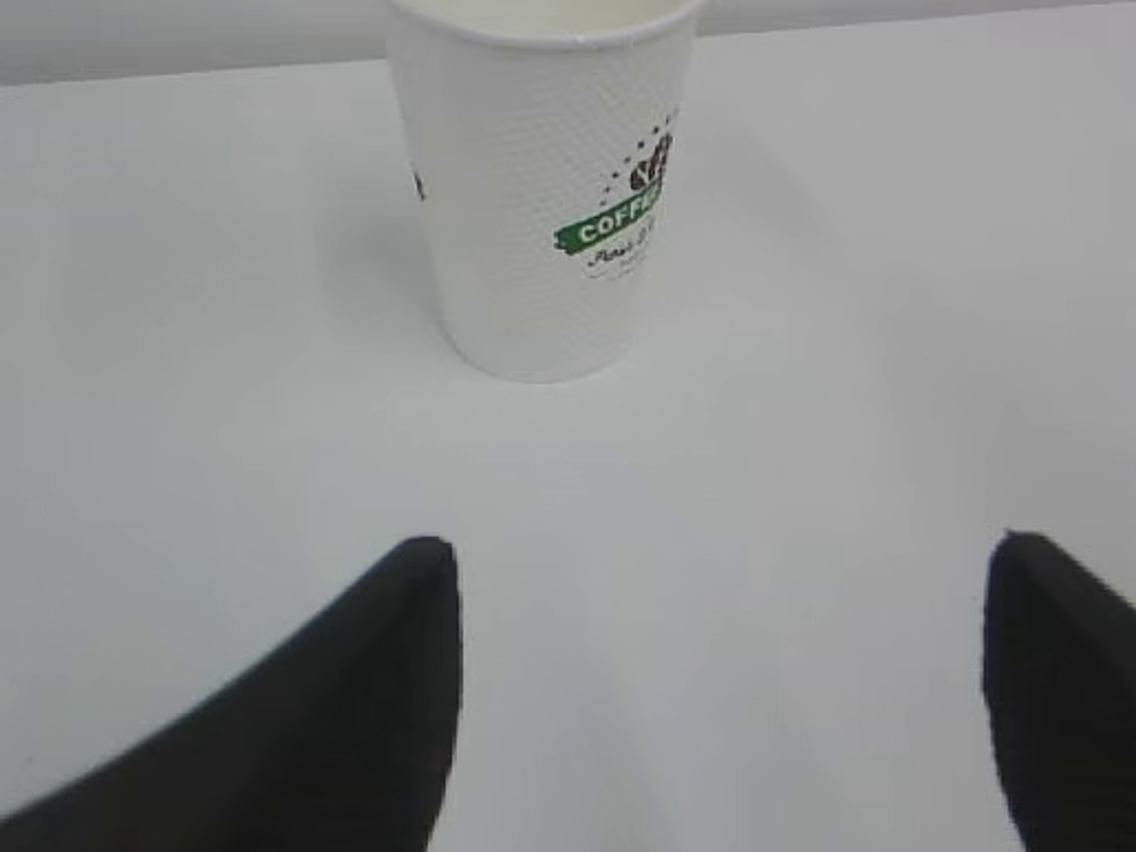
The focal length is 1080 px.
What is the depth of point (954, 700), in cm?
25.3
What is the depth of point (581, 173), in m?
0.26
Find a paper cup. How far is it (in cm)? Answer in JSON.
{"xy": [543, 12], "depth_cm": 31.2}
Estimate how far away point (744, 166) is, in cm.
42.3
